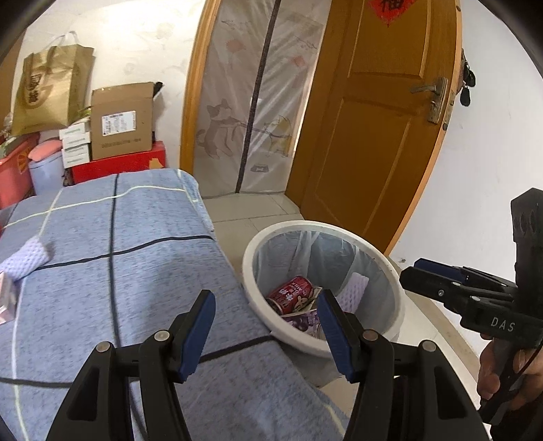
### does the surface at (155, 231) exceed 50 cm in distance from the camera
Nope.

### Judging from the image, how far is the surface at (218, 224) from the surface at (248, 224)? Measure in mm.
182

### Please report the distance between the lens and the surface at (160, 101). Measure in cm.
72

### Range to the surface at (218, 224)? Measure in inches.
48

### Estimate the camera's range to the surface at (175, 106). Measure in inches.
30

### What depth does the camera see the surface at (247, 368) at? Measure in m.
0.15

